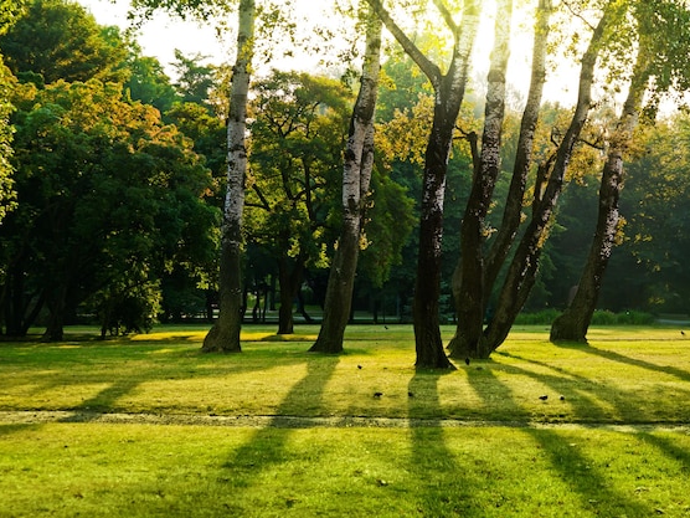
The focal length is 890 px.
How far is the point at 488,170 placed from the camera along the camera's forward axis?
20350 mm

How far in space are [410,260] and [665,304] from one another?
25.4 m

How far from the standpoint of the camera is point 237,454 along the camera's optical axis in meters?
9.14

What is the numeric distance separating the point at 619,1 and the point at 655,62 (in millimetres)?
2395

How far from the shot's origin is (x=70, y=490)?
7.53 meters

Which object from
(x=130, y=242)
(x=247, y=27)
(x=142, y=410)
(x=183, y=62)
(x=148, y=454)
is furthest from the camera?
(x=183, y=62)

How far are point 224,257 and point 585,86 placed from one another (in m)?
11.4

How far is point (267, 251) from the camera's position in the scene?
44.4m

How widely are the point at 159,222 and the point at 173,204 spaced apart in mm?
949

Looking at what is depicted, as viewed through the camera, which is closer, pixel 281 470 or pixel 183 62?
pixel 281 470

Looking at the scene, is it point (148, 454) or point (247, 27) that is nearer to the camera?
point (148, 454)

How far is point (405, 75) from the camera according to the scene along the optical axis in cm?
7399

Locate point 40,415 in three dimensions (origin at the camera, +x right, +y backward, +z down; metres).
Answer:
(-4.07, -11.88, 2.09)

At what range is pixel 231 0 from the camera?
19179 millimetres

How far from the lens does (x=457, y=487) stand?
7.93 meters

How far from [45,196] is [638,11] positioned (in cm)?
2385

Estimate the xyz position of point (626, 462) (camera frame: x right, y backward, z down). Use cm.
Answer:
(284, -897, 205)

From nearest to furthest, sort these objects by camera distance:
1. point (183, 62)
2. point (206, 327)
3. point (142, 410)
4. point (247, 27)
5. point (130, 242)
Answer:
point (142, 410) < point (247, 27) < point (130, 242) < point (206, 327) < point (183, 62)

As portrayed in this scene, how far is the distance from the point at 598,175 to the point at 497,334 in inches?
450

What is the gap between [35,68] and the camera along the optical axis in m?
53.0

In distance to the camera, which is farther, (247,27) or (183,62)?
(183,62)

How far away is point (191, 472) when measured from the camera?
8246 millimetres

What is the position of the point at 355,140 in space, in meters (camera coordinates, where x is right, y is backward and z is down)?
(0.29, -24.51, -3.25)
